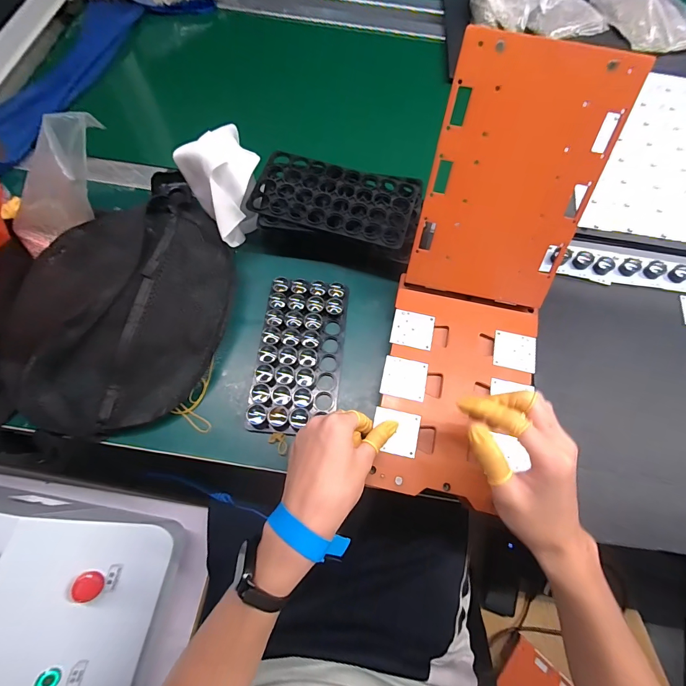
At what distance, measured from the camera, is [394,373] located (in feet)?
1.280

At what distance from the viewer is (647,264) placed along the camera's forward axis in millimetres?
463

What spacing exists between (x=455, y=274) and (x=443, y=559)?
391mm

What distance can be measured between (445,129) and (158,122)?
0.874 m

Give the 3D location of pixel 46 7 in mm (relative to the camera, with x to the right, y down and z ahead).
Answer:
(-541, -614, 684)

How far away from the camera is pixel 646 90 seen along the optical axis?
1.885 feet

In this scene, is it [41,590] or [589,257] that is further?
[589,257]

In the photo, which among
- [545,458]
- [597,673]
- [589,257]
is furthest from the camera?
[589,257]

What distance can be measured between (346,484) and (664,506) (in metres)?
0.357

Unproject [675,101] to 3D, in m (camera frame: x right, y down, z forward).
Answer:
(0.544, -0.393, 0.571)

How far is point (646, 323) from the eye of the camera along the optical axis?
1.473 feet

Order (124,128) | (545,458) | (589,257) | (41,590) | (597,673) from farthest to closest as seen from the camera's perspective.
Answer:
(124,128) > (589,257) > (41,590) > (597,673) > (545,458)

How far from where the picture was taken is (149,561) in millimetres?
453

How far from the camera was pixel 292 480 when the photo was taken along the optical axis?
315mm

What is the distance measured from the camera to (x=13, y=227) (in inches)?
17.52

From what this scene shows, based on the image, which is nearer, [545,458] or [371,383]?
[545,458]

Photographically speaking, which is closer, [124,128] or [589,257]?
[589,257]

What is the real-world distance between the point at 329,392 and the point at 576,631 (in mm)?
313

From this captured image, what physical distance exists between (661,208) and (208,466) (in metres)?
0.862

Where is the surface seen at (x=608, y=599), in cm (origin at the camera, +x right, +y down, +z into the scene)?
(22.1, 21.4, 28.4)

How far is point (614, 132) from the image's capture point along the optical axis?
1.056 feet

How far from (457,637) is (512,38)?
0.662m

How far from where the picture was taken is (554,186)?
34.8 centimetres
